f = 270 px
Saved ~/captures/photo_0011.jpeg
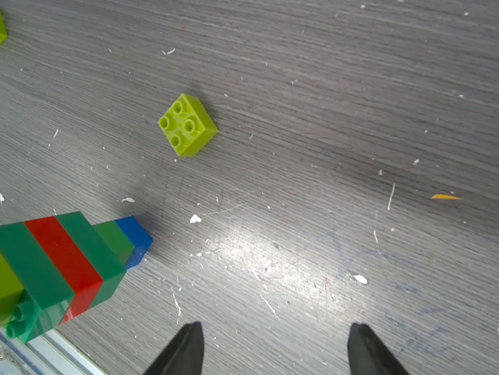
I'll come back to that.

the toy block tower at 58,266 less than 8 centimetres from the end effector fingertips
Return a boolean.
false

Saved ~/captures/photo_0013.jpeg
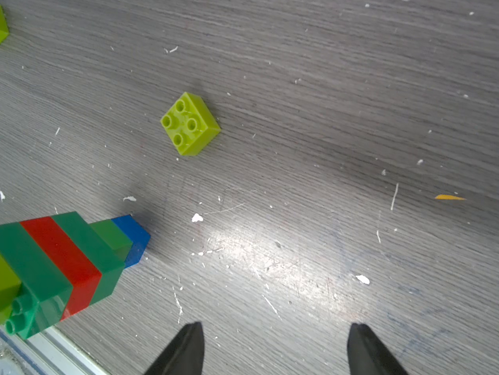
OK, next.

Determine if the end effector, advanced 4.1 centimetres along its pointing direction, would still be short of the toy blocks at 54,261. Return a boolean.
true

